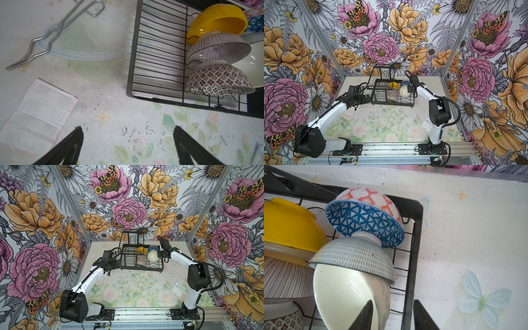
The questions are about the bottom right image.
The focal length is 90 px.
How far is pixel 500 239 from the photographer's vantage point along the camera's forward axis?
0.709 ft

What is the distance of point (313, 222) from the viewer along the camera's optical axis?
14.3 cm

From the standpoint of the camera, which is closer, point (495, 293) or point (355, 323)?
point (355, 323)

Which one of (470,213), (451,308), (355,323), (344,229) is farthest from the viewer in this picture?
(470,213)

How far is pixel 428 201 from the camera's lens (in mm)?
228

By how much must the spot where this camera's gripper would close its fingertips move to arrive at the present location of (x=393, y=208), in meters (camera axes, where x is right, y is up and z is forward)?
(0.001, 0.099, 0.015)

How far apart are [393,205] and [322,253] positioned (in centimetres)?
9.6

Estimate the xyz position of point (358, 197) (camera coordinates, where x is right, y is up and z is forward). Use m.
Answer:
(-0.036, 0.052, 0.095)

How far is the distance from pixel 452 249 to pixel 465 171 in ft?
0.752

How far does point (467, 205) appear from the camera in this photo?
0.228m

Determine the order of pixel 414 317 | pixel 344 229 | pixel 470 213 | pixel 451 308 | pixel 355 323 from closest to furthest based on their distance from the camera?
pixel 355 323, pixel 414 317, pixel 344 229, pixel 451 308, pixel 470 213

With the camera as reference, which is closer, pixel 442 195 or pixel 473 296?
pixel 473 296

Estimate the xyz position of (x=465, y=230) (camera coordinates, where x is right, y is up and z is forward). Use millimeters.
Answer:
(171, 49, 218)

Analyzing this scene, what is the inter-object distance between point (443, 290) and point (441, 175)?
270 mm

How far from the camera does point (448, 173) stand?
25.5 cm

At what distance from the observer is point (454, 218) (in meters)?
0.223

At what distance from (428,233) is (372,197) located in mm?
158

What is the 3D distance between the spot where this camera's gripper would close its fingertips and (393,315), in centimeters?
11.6

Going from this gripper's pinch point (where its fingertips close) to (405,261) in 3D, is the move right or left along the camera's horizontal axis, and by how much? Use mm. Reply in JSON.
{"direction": "right", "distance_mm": 28}

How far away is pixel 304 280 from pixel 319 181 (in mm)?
233

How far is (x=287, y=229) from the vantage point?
0.113 metres

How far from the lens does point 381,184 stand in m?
0.233

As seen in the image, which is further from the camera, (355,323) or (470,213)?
(470,213)

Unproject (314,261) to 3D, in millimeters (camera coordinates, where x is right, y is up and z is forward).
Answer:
(-86, -9, 99)

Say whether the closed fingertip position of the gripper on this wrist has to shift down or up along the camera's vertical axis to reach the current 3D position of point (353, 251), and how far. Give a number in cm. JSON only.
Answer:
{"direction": "up", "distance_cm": 5.2}

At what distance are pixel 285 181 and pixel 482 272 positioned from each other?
1.324 ft

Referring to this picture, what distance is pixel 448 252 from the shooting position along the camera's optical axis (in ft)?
0.686
